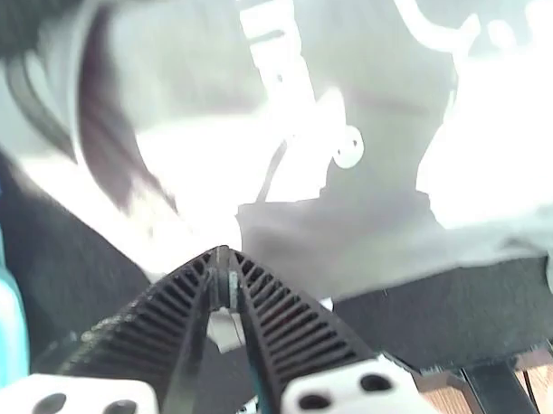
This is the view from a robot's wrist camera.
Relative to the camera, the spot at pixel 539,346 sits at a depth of twenty-eight centimetres.
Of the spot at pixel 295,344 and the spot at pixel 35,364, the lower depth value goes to the spot at pixel 295,344.
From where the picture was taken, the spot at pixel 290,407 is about seven centimetres away.
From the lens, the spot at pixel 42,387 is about seven centimetres away.
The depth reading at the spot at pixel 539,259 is twenty-two centimetres.
